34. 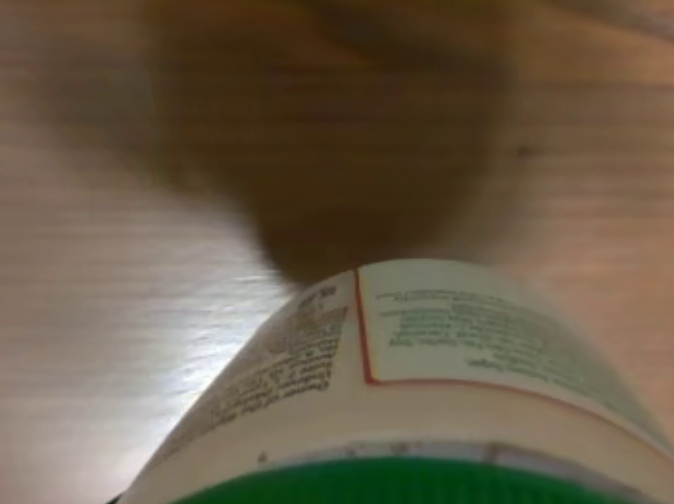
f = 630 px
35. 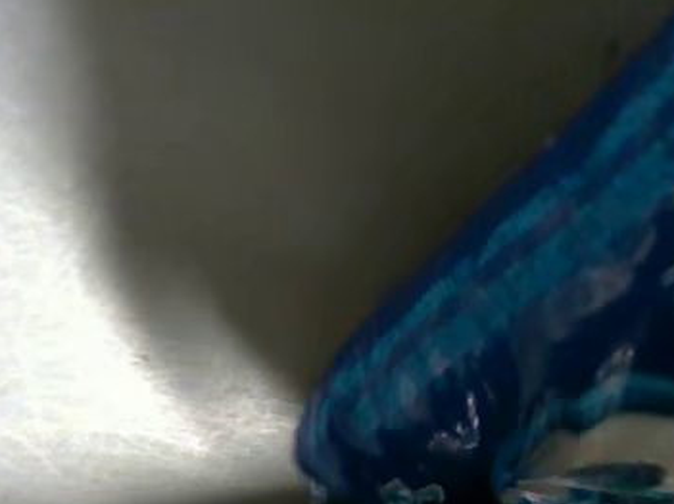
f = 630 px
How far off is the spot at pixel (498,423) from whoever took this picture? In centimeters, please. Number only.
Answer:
8.3
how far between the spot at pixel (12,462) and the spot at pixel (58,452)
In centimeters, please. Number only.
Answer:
0.8
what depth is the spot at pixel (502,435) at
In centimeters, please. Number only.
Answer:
8.3
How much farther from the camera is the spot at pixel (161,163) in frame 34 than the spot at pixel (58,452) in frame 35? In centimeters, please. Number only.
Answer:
4.2
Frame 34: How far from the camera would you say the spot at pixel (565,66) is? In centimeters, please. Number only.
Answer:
14.9
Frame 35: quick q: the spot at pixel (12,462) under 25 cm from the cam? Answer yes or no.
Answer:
Yes
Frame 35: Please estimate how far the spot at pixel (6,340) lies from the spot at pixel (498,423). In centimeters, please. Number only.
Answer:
7.2
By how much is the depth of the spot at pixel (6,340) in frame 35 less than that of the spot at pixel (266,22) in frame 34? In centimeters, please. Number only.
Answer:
4.5
